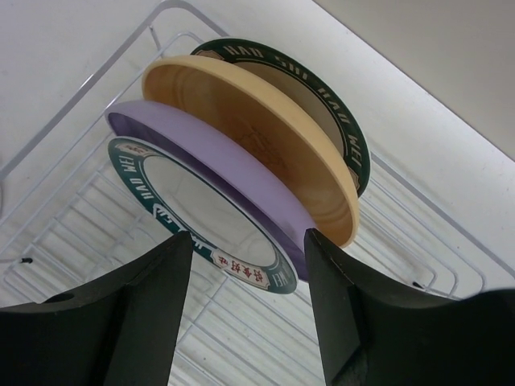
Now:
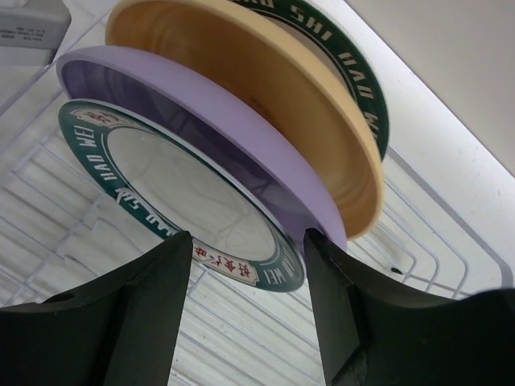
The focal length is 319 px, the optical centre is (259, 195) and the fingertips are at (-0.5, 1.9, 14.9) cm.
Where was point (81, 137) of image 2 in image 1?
[125, 165]
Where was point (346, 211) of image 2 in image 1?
[332, 225]
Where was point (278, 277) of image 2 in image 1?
[283, 280]
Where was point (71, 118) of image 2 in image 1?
[116, 150]
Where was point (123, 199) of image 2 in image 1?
[159, 215]
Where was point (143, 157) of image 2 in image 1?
[174, 180]
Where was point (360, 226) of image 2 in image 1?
[344, 239]
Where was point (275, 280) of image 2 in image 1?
[281, 283]
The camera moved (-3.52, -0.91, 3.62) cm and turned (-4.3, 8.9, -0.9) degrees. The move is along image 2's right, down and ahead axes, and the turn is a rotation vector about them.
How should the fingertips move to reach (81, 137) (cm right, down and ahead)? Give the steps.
Match in image 1: (125, 165)
Lens distortion: small
Corrected for the turn = (125, 165) rotated by (4.3, -8.9, 0.9) degrees = (61, 134)
Shift in x = 61 - 81 = -20 px
Pixels from centre = 61 - 259 = -198 px
Depth = (focal length * move right - pixels from centre * move ahead) / shift = (319 * (-3.52) - (-198) * 3.62) / (-20) = (-1122.88 - (-716.76)) / (-20) = -406.12 / (-20) = 20.3 cm
Right of the camera = (x - centre x) * depth / focal length = (81 - 259) * 20.3 / 319 = -11.3 cm
Down from the camera = (y - centre y) * depth / focal length = (137 - 195) * 20.3 / 319 = -3.7 cm
Offset = (right, down, depth) - fingertips = (-11.3, -3.7, 20.3) - (-0.5, 1.9, 14.9) = (-10.8, -5.6, 5.4) cm
Between the fingers? no
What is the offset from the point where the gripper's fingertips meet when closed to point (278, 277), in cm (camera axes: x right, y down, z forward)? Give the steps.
Match in image 1: (283, 280)
Lens distortion: small
Corrected for the turn = (283, 280) rotated by (4.3, -8.9, 0.9) degrees = (232, 255)
Shift in x = 232 - 278 = -46 px
Pixels from centre = 232 - 259 = -27 px
Depth = (focal length * move right - pixels from centre * move ahead) / shift = (319 * (-3.52) - (-27) * 3.62) / (-46) = (-1122.88 - (-97.74)) / (-46) = -1025.14 / (-46) = 22.3 cm
Right of the camera = (x - centre x) * depth / focal length = (278 - 259) * 22.3 / 319 = 1.3 cm
Down from the camera = (y - centre y) * depth / focal length = (277 - 195) * 22.3 / 319 = 5.7 cm
Offset = (right, down, depth) - fingertips = (1.3, 5.7, 22.3) - (-0.5, 1.9, 14.9) = (1.8, 3.8, 7.4) cm
Between the fingers? no
